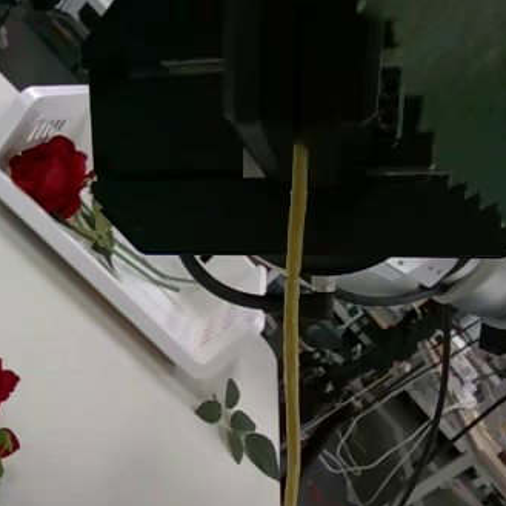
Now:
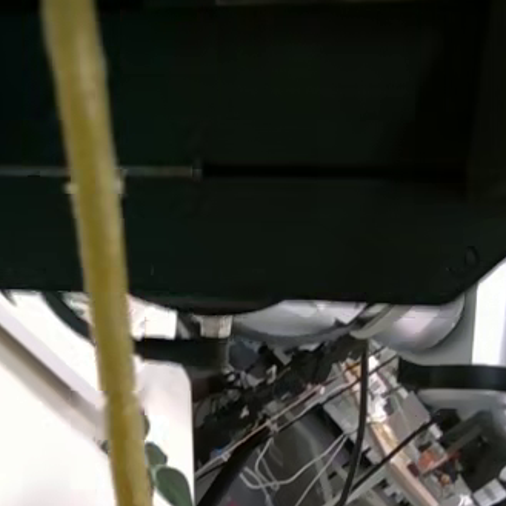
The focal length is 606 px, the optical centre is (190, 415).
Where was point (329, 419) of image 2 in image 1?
[415, 405]
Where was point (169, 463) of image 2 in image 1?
[258, 430]
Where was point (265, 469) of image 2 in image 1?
[346, 454]
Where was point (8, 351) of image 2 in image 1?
[114, 323]
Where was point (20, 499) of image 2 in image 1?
[128, 450]
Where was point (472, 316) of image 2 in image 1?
out of view
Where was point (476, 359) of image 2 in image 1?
out of view
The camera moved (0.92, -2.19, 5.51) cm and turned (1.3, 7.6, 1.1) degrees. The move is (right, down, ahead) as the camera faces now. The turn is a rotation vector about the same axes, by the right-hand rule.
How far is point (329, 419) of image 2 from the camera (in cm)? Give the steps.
Match in image 1: (415, 405)
Lens distortion: small
With the camera's turn undone = (415, 405) rotated by (-1.3, -7.6, -1.1) degrees = (327, 415)
Shift in y = 415 − 419 = -4 px, too small to triangulate
Depth ≈ 477.1 cm
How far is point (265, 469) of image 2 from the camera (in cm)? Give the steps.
Match in image 1: (346, 454)
Lens distortion: small
With the camera's turn undone = (346, 454) rotated by (-1.3, -7.6, -1.1) degrees = (264, 465)
Shift in y = 465 − 469 = -4 px, too small to triangulate
Depth ≈ 344.9 cm
